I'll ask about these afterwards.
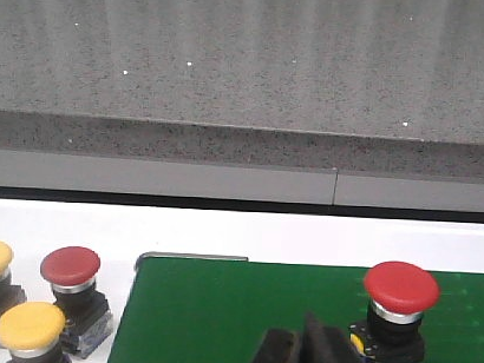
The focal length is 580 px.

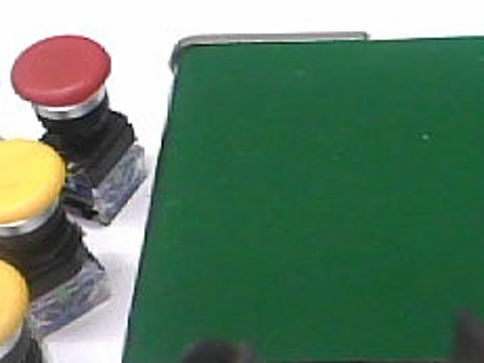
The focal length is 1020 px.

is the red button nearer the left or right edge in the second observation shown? left
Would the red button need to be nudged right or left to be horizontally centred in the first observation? left
